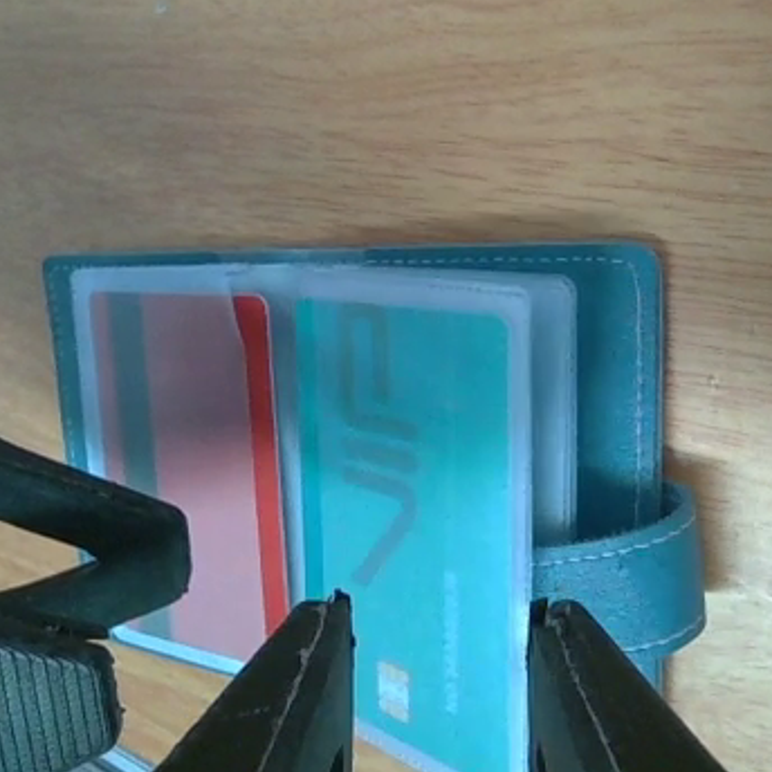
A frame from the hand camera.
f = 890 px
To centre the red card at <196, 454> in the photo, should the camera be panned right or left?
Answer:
Left
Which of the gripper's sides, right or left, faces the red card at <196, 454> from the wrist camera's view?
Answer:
Left
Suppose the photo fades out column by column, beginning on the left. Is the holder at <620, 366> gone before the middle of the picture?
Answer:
No
